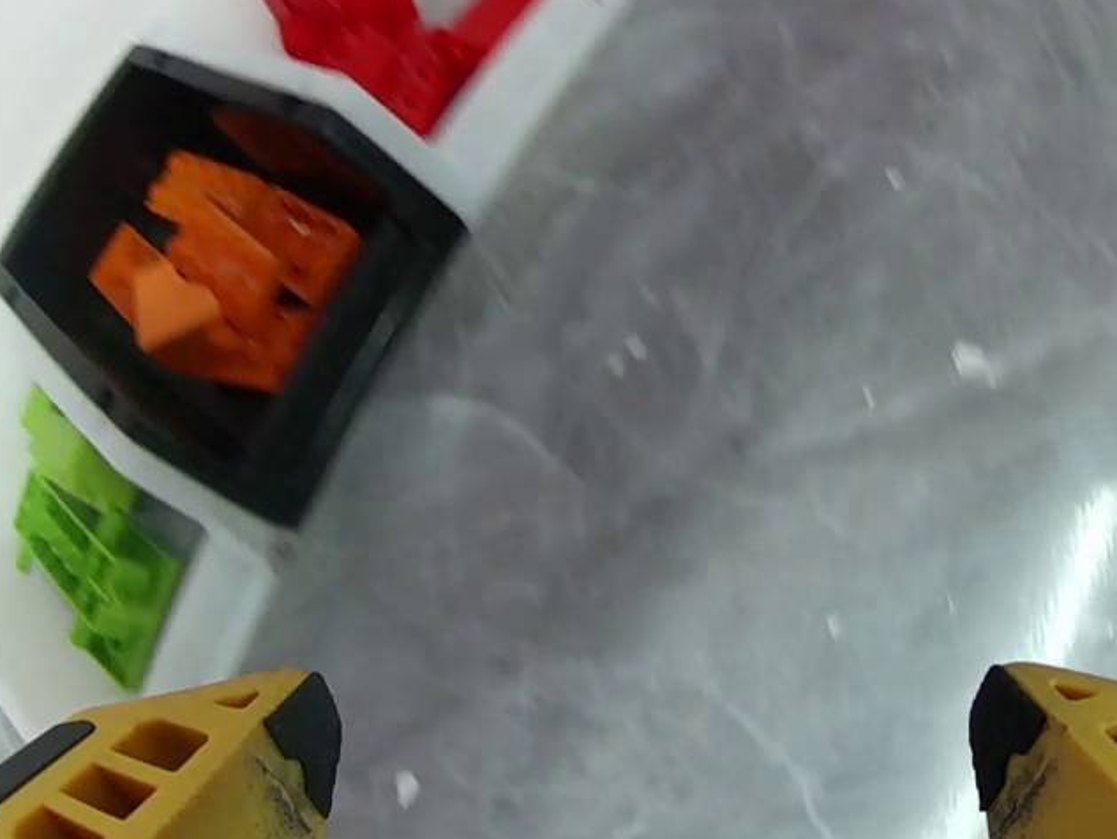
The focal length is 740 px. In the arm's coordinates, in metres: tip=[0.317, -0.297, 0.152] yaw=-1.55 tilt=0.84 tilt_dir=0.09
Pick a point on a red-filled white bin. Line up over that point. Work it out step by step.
Red-filled white bin: at (521, 96)
Where the gripper would land: (697, 661)
Error right in the image ≈ -0.059 m
Error up in the image ≈ 0.191 m
Image right, in the arm's axes = (cos(yaw), sin(yaw)) = (cos(-1.55), sin(-1.55)) = (0.021, -1.000)
Image up, in the arm's axes = (-sin(yaw), cos(yaw)) = (1.000, 0.021)
Move = error right * image right + error up * image up = -0.059 * (0.021, -1.000) + 0.191 * (1.000, 0.021) = (0.190, 0.063) m
Target = tip + move = (0.317, -0.297) + (0.190, 0.063) = (0.507, -0.234) m
Length of the move = sqrt(0.190^2 + 0.063^2) = 0.200 m
Lined up before the move (within 0.02 m)? 0.200 >= 0.02, so no
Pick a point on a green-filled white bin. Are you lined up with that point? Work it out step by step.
Green-filled white bin: at (221, 617)
Where the gripper would land: (697, 661)
Error right in the image ≈ -0.155 m
Error up in the image ≈ 0.003 m
Image right, in the arm's axes = (cos(yaw), sin(yaw)) = (cos(-1.55), sin(-1.55)) = (0.021, -1.000)
Image up, in the arm's axes = (-sin(yaw), cos(yaw)) = (1.000, 0.021)
Move = error right * image right + error up * image up = -0.155 * (0.021, -1.000) + 0.003 * (1.000, 0.021) = (0.000, 0.155) m
Target = tip + move = (0.317, -0.297) + (0.000, 0.155) = (0.317, -0.142) m
Length of the move = sqrt(0.000^2 + 0.155^2) = 0.155 m
Lined up (within 0.02 m)? 0.155 >= 0.02, so no
